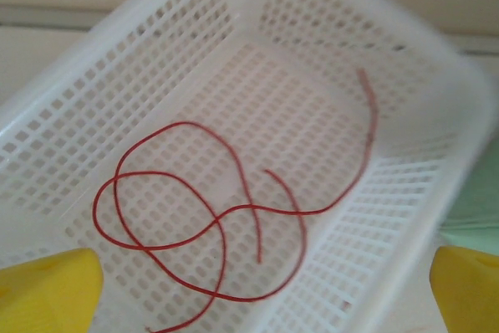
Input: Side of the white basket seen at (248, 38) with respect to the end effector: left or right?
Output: left
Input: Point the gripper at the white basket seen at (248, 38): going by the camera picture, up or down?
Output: up
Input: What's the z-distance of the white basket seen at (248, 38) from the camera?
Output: ~35.2 centimeters
